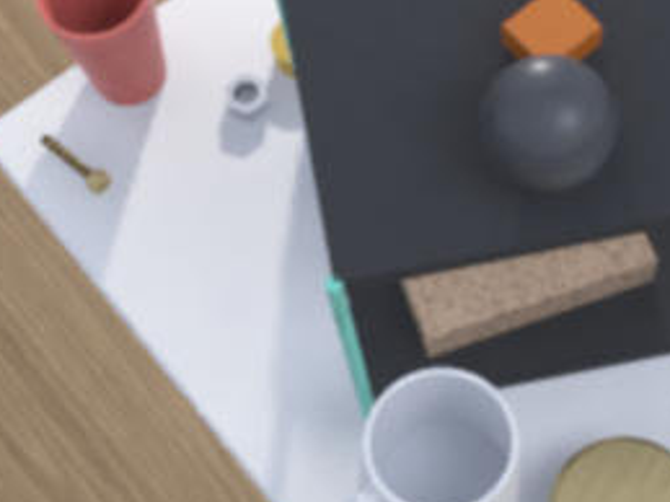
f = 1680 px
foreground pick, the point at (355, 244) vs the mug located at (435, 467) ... point at (355, 244)
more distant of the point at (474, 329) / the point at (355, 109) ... point at (474, 329)
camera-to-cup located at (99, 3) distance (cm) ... 105
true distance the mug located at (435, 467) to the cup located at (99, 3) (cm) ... 36
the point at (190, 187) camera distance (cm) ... 105
